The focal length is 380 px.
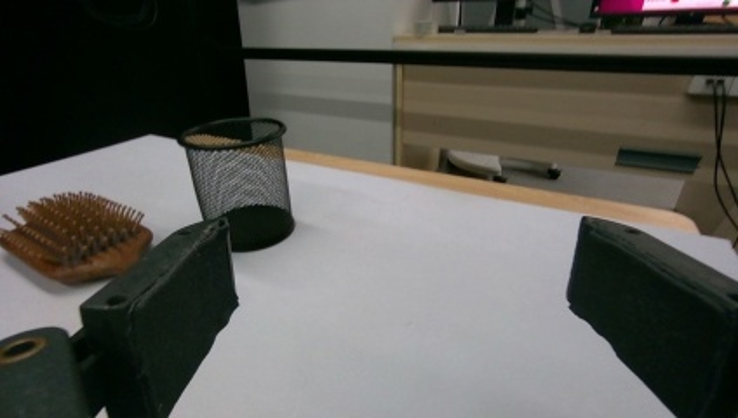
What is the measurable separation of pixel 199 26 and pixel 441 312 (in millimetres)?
1404

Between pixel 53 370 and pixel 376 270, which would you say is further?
pixel 376 270

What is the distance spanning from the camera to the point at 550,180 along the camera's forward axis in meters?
1.980

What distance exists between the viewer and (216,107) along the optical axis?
1447 millimetres

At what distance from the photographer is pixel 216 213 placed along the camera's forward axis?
320mm

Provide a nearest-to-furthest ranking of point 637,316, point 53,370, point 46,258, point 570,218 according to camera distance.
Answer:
point 53,370 < point 637,316 < point 46,258 < point 570,218

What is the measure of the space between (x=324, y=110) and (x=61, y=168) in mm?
1242

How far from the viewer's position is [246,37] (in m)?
1.729

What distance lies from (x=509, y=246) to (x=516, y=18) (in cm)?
168.4

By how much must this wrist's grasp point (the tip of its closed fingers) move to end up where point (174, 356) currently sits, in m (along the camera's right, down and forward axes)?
(-0.044, 0.020, -0.045)

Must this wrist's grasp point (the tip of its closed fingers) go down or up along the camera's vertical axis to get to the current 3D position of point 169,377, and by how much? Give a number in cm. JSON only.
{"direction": "down", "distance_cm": 2.3}

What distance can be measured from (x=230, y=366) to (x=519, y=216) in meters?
0.295

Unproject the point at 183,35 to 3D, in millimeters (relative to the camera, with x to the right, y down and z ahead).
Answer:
(-613, -574, 1248)

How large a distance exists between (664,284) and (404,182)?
404mm

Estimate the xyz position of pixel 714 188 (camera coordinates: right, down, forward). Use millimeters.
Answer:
(1133, -64, 1229)

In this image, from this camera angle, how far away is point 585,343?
0.232 meters

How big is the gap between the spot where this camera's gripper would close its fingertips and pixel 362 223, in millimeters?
264

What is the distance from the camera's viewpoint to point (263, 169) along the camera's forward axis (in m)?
0.314

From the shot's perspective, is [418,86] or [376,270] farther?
[418,86]

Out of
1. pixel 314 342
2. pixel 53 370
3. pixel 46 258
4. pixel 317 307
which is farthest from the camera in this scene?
pixel 46 258

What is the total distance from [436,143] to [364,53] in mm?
528

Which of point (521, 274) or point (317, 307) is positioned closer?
point (317, 307)

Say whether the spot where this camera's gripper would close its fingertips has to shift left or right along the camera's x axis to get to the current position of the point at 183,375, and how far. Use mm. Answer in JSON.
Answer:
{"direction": "left", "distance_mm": 43}

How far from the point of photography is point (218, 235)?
86mm

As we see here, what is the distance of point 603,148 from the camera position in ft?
4.167

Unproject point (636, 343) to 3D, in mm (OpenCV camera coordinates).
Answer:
(55, 28, 77)

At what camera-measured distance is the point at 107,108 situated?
1040 mm
